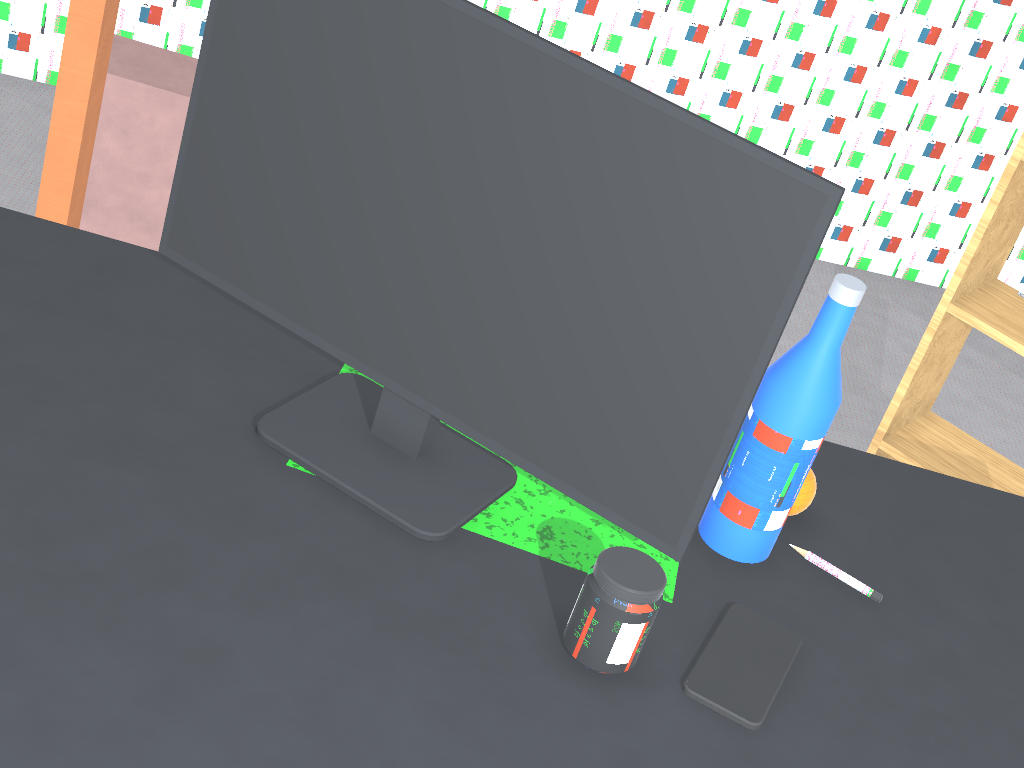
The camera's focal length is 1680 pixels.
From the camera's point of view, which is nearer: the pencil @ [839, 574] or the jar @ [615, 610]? The jar.
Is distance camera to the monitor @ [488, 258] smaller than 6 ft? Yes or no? Yes.
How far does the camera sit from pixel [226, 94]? 5.1 ft.
